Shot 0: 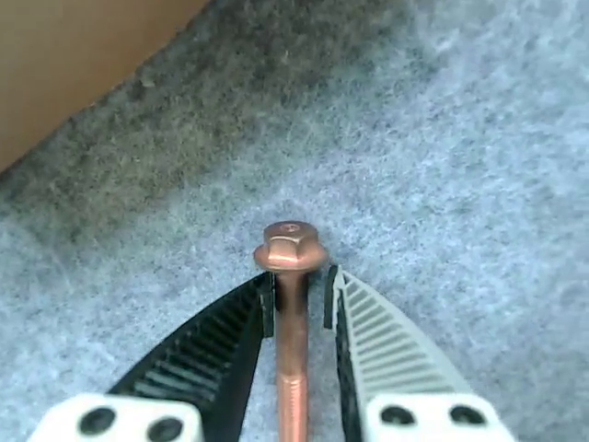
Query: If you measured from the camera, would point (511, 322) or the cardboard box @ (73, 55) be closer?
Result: cardboard box @ (73, 55)
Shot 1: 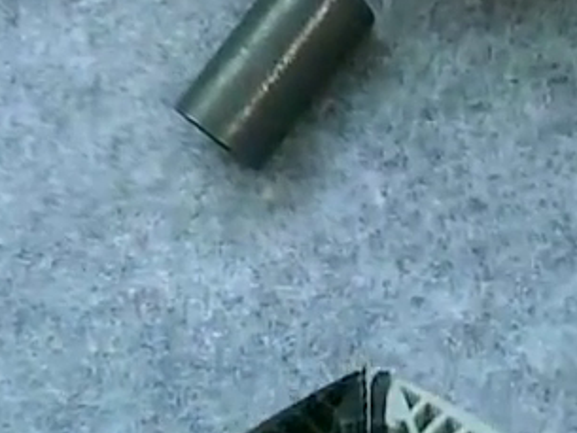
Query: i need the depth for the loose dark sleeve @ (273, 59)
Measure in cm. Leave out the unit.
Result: 14.2
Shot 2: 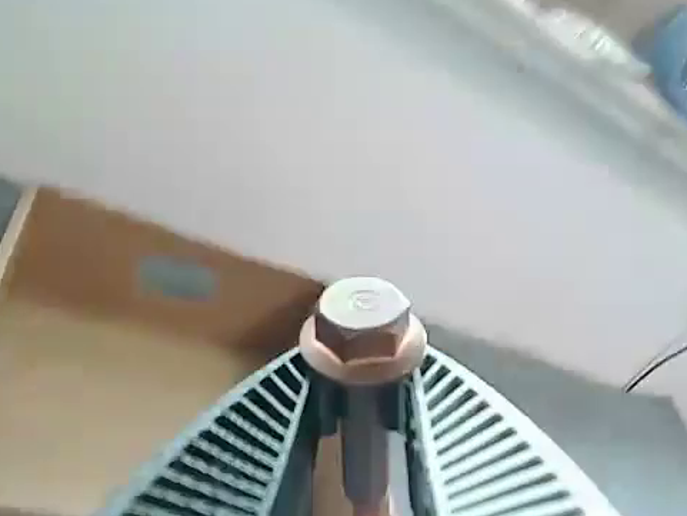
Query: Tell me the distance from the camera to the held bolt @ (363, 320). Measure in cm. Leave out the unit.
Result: 11.0
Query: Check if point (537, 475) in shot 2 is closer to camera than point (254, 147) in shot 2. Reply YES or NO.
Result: YES.
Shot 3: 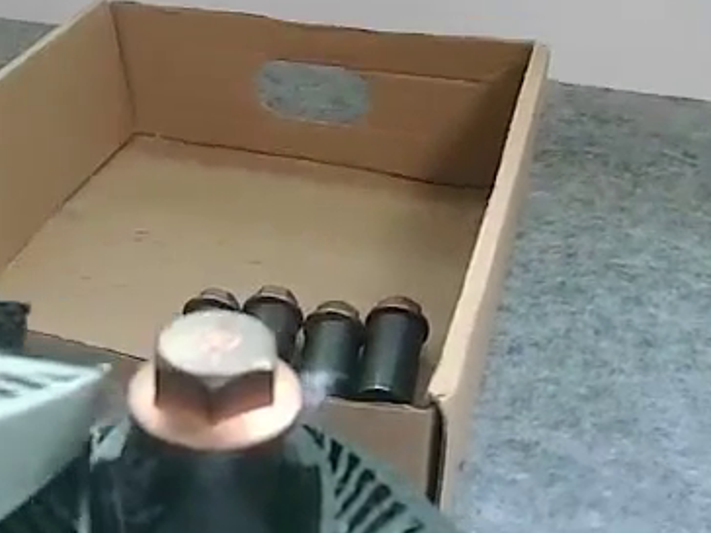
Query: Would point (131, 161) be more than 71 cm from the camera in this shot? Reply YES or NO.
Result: NO.
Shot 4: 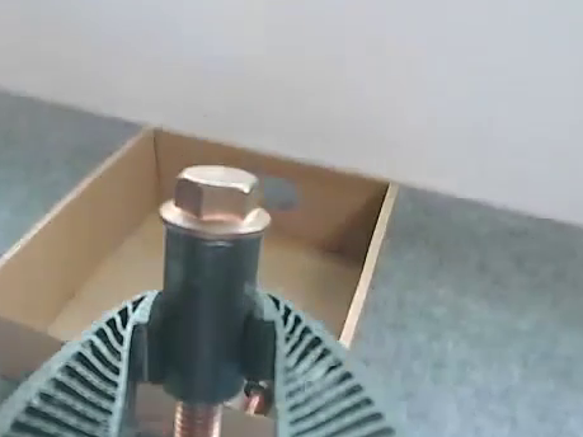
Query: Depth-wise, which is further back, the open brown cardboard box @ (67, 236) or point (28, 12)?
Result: point (28, 12)
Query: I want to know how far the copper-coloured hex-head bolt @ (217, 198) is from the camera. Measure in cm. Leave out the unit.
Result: 10.0
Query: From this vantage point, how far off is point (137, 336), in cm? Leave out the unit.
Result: 10.8
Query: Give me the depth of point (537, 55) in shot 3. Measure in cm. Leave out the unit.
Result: 32.3
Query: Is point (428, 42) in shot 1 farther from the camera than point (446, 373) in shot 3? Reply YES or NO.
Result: NO.
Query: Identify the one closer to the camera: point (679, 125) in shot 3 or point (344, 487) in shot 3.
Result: point (344, 487) in shot 3
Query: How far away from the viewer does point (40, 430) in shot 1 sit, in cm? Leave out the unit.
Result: 15.7
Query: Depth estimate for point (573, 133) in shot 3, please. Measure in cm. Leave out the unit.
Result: 42.0
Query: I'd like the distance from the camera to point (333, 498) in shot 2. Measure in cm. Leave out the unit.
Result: 32.9
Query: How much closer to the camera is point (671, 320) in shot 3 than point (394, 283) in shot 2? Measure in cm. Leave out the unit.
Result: 25.8
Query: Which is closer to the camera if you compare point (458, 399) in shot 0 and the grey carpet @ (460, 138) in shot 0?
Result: point (458, 399) in shot 0
